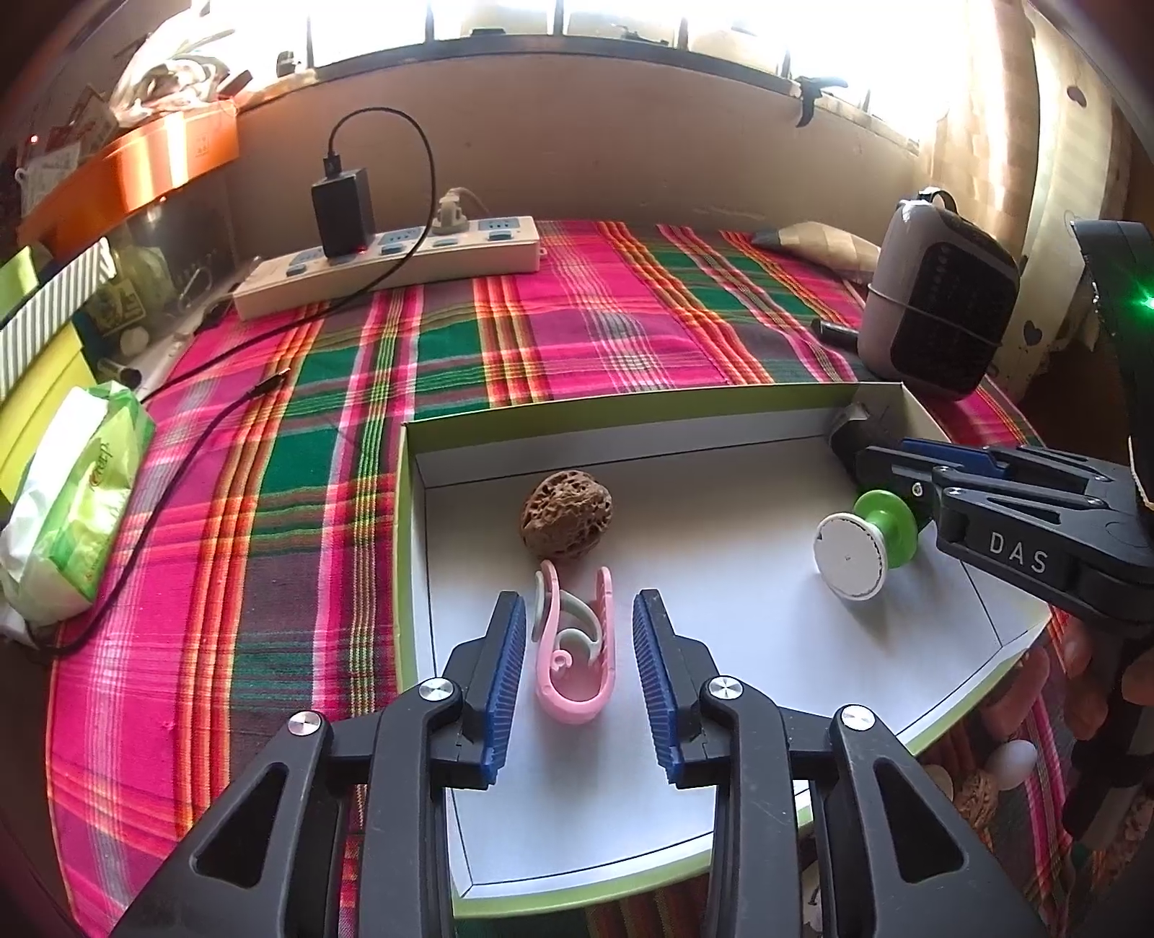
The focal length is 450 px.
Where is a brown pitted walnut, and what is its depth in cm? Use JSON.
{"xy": [565, 516], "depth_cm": 13.3}
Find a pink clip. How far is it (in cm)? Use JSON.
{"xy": [578, 649], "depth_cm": 11.9}
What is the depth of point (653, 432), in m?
0.174
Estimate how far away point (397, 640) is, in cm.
9.5
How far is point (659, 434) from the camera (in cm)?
17.6
